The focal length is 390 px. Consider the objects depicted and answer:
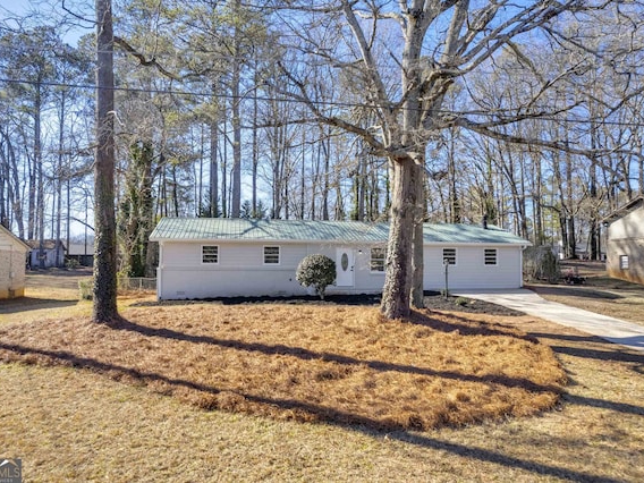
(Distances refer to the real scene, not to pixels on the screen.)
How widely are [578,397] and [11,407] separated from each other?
21.9 feet

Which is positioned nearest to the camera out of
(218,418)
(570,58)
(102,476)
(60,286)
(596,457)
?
(102,476)

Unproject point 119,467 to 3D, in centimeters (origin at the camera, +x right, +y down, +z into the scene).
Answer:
(-161, 180, 309)

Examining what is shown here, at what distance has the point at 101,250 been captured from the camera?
802 centimetres

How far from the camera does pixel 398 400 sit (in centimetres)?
467

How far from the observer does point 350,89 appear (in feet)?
28.1

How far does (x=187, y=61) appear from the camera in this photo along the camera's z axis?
812cm

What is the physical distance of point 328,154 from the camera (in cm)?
2216

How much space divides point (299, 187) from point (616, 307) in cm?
1049

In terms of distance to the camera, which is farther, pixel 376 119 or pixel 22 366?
pixel 376 119

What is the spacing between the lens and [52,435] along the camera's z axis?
3603mm

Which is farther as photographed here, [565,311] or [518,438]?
[565,311]

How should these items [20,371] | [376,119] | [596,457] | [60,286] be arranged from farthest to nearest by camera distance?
[60,286], [376,119], [20,371], [596,457]

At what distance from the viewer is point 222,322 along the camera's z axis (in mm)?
8485

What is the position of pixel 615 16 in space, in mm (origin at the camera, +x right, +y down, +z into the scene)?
(5482, -4215, 7519)

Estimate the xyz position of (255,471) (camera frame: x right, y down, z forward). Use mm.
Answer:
(-530, 1827, 3120)

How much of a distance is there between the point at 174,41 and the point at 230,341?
6035 millimetres

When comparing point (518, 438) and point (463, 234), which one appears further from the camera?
point (463, 234)

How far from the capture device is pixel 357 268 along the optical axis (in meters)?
16.1

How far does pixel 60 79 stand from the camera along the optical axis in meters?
17.8

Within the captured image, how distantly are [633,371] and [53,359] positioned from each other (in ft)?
28.8

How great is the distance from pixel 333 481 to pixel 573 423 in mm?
2855

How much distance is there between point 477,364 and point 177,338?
17.0ft
